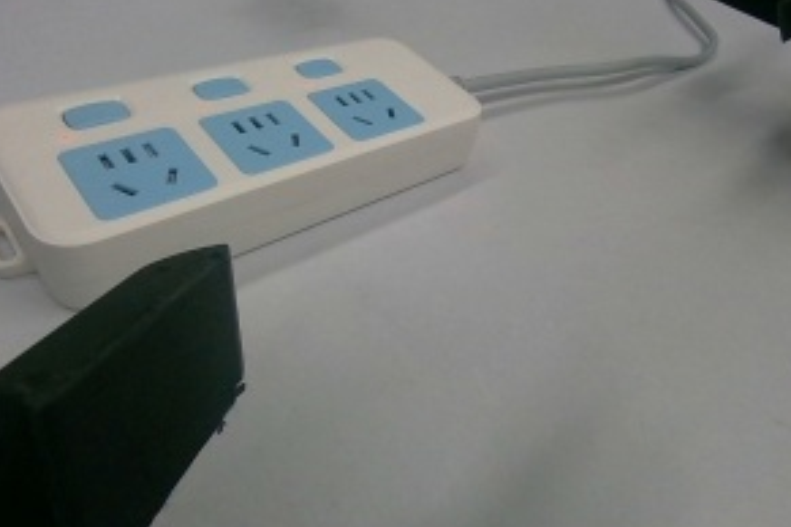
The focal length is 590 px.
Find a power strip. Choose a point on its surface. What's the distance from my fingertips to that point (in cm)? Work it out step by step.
Where the fingertips would meet: pixel (518, 265), depth ≈ 11.4 cm
Power strip: pixel (224, 156), depth ≈ 19.0 cm
Forward = object depth − fingertip depth = 19.0 − 11.4 = 7.6 cm
Right of the fingertips ≈ -8.8 cm
Down from the fingertips ≈ -3.0 cm
Distance = √(forward² + right² + down²) = √(7.6² + (-8.8)² + (-3.0)²) = 12.0 cm
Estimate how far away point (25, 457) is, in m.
0.05
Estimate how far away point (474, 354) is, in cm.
19.1
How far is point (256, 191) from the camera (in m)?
0.18
